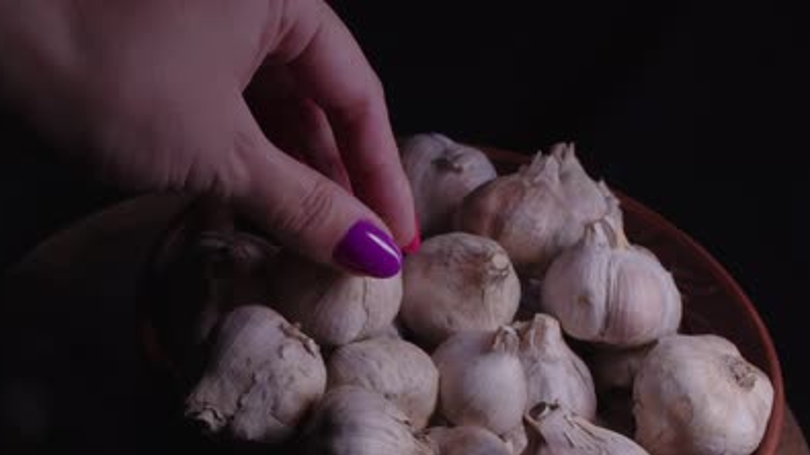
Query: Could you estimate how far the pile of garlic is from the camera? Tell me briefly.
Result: Roughly 0.555 m.
